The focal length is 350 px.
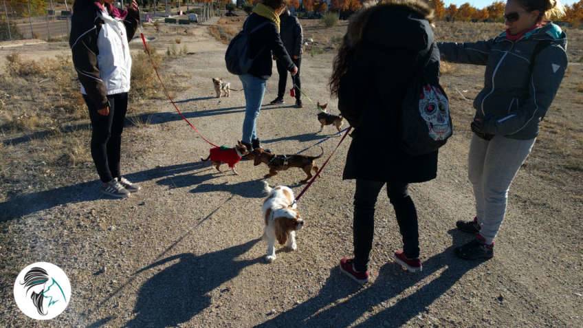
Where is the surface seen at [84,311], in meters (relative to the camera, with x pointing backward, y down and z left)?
(-2.65, 1.13, 1.59)

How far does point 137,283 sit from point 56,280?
2.21 feet

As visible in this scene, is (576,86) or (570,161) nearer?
(570,161)

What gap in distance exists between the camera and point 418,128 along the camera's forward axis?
2268 mm

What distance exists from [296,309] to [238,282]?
575 millimetres

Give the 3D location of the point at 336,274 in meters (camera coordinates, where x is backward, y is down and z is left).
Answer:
(-3.15, 1.00, -0.41)

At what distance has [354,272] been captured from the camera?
3006 millimetres

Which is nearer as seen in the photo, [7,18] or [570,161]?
[570,161]

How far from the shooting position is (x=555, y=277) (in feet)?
10.3

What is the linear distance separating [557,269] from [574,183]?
98.7 inches

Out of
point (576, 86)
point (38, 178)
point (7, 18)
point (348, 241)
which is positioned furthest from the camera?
point (7, 18)

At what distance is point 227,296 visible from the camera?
9.38 feet

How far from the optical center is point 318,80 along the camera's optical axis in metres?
12.2

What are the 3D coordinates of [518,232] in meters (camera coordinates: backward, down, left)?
(-3.81, 0.75, -2.49)

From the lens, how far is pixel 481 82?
12852mm

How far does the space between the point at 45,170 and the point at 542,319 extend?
19.4 feet

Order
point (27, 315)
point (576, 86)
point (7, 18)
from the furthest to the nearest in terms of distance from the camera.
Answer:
point (7, 18), point (576, 86), point (27, 315)

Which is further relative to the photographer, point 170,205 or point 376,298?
point 170,205

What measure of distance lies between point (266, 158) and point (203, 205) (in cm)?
113

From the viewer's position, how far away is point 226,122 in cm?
735

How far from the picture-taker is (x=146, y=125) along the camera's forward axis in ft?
22.1

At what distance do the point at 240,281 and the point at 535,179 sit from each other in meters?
4.63

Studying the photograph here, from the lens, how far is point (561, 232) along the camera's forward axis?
382cm
